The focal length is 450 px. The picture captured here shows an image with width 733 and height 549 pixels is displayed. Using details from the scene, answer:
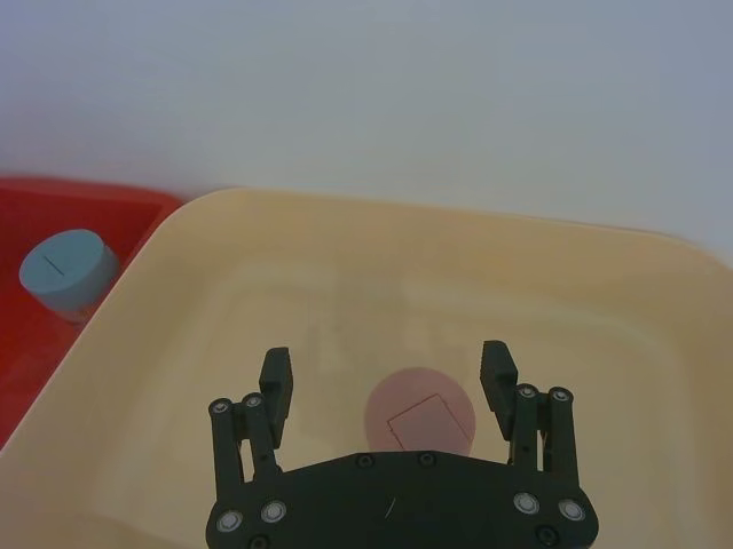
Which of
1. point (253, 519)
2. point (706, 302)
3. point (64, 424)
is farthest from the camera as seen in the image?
point (706, 302)

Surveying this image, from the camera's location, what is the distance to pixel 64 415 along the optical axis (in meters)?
0.232

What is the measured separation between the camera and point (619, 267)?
0.276 metres

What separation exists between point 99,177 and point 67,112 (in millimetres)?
54

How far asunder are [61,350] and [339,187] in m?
0.235

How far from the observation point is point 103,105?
0.286 meters

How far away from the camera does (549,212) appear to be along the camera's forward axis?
0.266 metres

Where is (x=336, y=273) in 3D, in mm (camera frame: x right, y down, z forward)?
(-25, 0, 341)

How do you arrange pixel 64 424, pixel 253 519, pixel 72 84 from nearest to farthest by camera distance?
pixel 253 519 → pixel 64 424 → pixel 72 84

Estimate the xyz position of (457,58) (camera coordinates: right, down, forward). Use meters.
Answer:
(0.042, -0.101, 0.210)

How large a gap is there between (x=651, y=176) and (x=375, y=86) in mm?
151

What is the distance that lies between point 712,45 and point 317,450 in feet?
0.916

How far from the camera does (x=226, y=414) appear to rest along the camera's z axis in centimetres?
14.4

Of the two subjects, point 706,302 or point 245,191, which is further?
point 245,191

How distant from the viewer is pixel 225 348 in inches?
12.54

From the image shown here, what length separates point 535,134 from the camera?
9.05 inches

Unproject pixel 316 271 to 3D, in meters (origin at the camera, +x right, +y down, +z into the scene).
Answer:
(-0.040, -0.002, 0.344)

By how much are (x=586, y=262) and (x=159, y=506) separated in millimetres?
296

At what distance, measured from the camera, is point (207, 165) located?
304 mm

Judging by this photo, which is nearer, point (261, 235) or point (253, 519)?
point (253, 519)

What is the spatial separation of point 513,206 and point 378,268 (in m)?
0.107

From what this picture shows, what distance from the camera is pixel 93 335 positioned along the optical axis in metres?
0.248

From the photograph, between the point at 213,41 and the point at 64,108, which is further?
the point at 64,108
